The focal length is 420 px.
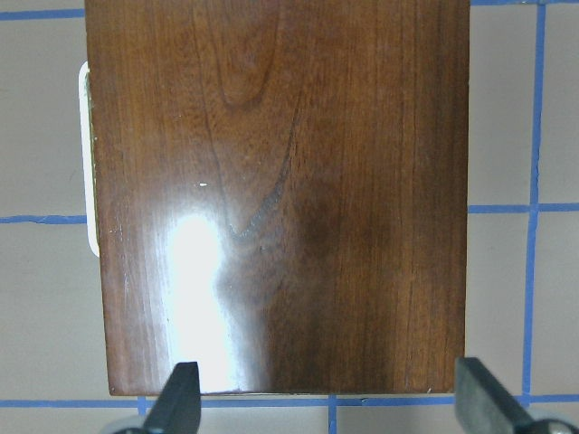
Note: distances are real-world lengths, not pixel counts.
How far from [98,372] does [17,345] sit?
0.353 ft

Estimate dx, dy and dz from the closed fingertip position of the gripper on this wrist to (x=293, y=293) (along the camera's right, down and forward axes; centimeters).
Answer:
(-1.1, -0.5, 13.7)

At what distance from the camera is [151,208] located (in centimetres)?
29.3

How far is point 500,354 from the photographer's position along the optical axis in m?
0.518

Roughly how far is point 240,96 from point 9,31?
0.390 metres

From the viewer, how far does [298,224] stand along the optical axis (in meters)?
0.292

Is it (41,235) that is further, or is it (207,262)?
(41,235)

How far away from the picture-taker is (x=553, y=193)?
498mm

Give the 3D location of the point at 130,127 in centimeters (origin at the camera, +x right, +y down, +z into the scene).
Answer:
(-11.1, -6.3, 28.8)

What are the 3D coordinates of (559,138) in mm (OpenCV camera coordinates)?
(314, -94, 492)

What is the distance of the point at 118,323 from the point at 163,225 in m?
0.078

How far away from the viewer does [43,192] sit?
51.0 centimetres

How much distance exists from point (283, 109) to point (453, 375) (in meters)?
0.223

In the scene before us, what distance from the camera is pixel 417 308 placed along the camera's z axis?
29.6 cm

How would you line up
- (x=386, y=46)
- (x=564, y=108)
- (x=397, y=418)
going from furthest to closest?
(x=397, y=418) > (x=564, y=108) > (x=386, y=46)

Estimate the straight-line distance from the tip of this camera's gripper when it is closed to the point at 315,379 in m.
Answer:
0.154

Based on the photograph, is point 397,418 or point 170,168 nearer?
point 170,168

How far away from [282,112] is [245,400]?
39.1 cm

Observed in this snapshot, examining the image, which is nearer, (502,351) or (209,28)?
(209,28)

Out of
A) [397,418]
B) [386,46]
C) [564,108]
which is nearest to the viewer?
[386,46]

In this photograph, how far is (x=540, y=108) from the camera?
48.8cm

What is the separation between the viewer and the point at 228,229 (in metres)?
0.293

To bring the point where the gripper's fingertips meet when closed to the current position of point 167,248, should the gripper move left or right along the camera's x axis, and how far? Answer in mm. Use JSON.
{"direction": "left", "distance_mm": 100}

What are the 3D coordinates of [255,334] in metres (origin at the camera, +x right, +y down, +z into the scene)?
(-0.026, 0.083, 0.300)

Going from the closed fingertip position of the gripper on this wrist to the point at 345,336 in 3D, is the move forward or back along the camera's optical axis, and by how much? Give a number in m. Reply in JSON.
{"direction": "forward", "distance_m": 0.139}

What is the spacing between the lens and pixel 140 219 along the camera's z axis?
0.293m

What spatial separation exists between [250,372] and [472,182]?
0.348 m
